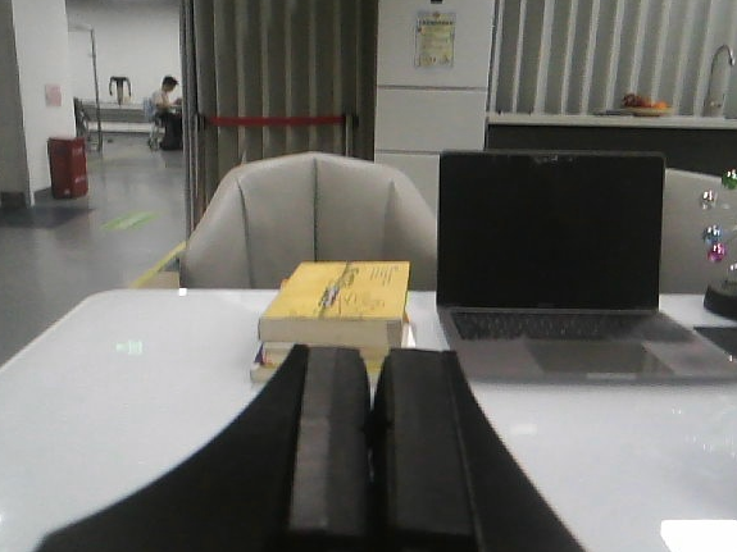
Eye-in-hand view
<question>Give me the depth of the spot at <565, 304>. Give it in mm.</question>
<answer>841 mm</answer>
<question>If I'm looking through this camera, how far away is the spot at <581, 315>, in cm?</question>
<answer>81.4 cm</answer>
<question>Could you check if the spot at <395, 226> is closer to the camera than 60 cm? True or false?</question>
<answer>False</answer>
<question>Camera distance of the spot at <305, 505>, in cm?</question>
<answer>7.8 cm</answer>
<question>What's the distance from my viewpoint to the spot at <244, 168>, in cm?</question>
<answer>118.8 cm</answer>
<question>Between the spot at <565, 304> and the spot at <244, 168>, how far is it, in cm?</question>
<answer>65.4 cm</answer>
